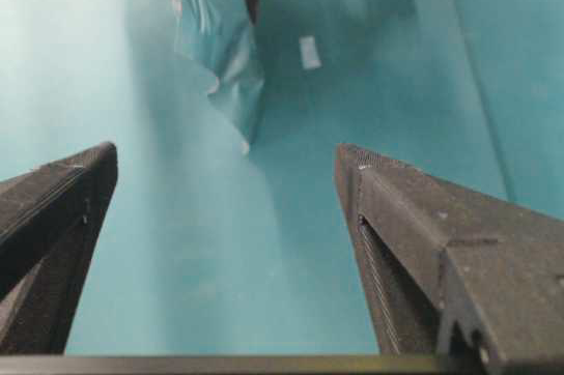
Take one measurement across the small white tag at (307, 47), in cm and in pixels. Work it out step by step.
True size ≈ 2.1 cm
Opposite edges: (304, 35), (313, 70)
Size in pixels = √((313 - 304)² + (70 - 35)²) = 36 px
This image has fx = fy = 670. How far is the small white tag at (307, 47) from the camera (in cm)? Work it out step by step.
Depth = focal length · true size / size in pixels = 670 · 2.1 / 36 = 39.1 cm
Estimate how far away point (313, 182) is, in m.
0.359
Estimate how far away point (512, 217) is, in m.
0.097
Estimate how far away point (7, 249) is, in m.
0.100
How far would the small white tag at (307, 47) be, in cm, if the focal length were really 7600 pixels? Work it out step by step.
Depth = focal length · true size / size in pixels = 7600 · 2.1 / 36 = 443.3 cm
